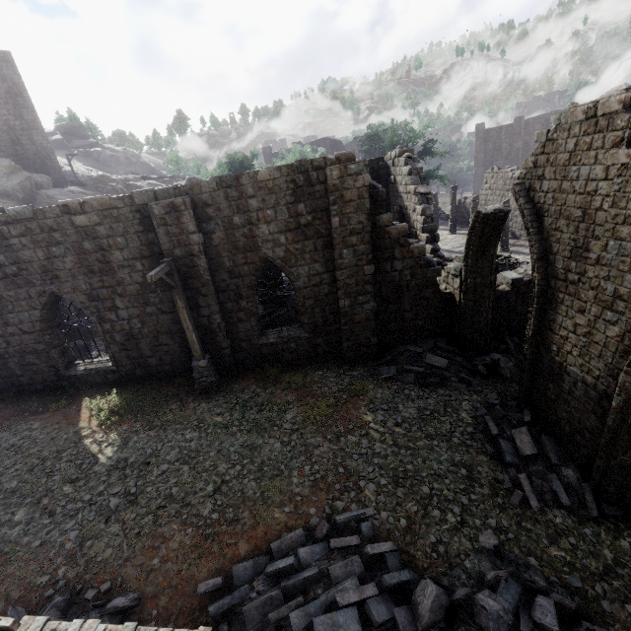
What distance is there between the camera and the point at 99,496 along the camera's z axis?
304 inches

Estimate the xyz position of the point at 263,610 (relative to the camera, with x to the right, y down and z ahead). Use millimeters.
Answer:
(-878, 5009, 5352)

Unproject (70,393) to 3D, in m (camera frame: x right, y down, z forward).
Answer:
(-9.17, 2.93, 11.81)

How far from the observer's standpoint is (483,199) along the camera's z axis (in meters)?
26.5

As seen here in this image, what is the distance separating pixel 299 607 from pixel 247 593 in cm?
110

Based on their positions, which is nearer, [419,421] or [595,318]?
[595,318]

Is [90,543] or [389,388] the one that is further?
[389,388]

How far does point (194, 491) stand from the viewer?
7645mm

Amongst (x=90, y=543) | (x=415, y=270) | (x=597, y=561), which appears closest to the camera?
(x=597, y=561)

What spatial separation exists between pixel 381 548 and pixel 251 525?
2.75 meters

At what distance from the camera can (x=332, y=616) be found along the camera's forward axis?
5051mm

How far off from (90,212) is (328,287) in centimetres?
806

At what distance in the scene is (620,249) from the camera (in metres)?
5.51

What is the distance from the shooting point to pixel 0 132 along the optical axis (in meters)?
33.1

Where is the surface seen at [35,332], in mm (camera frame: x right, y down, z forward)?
(-10141, 624, 11406)

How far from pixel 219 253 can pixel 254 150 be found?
108ft

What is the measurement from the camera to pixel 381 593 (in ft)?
18.3

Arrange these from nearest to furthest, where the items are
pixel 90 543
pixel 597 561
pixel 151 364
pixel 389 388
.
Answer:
pixel 597 561 → pixel 90 543 → pixel 389 388 → pixel 151 364

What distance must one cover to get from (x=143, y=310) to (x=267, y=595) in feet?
31.0

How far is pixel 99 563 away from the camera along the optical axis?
633 cm

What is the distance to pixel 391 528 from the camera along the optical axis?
6680 mm

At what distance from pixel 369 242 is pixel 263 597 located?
30.8 feet

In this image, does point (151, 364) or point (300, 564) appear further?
point (151, 364)
